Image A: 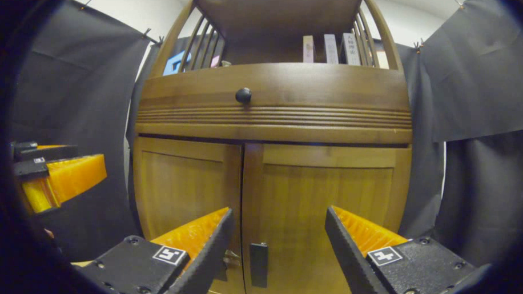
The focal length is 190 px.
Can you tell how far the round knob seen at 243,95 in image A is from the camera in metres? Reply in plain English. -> Estimated at 0.268 m.
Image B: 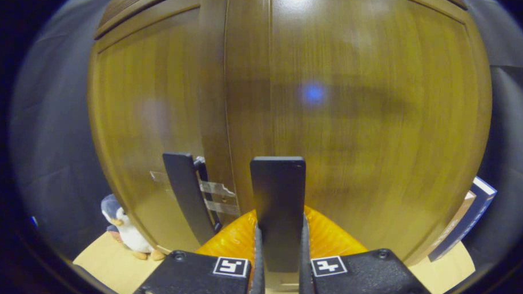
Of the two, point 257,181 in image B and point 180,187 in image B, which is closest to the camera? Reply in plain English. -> That's point 257,181 in image B.
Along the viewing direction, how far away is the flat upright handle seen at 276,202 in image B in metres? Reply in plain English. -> I'd estimate 0.106 m.
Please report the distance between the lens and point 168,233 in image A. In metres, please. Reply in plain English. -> Roughly 0.102 m.
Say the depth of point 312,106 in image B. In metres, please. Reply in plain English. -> Looks like 0.121 m.
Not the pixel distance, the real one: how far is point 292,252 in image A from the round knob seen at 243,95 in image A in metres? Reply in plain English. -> They're about 0.308 m apart.
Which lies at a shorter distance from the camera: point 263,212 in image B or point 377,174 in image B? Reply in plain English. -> It looks like point 263,212 in image B is nearer.
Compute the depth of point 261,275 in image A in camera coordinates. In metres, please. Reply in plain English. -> 0.277 m or so.
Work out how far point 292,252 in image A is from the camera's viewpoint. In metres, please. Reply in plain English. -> The depth is 0.268 m.
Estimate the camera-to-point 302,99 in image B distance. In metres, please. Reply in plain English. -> I'd say 0.121 m.
